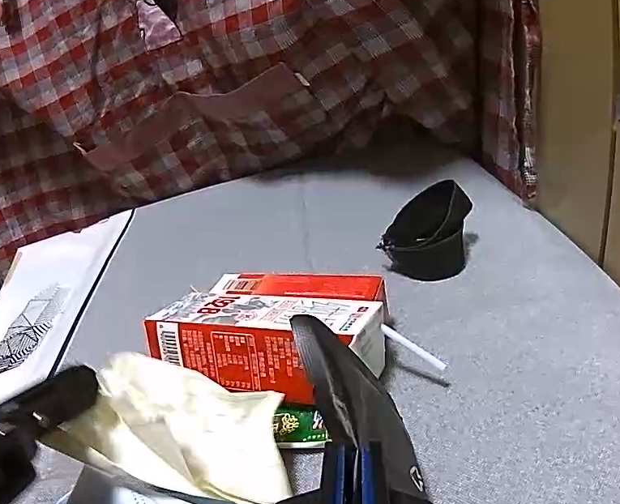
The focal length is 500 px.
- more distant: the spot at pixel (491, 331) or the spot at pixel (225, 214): The spot at pixel (225, 214).
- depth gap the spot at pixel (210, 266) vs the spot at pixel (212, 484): 222 millimetres.
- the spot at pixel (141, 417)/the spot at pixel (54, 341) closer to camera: The spot at pixel (141, 417).
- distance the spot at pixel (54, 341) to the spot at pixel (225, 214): 207 millimetres.
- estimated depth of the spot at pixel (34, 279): 465 millimetres.
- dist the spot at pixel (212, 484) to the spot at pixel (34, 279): 382 millimetres.
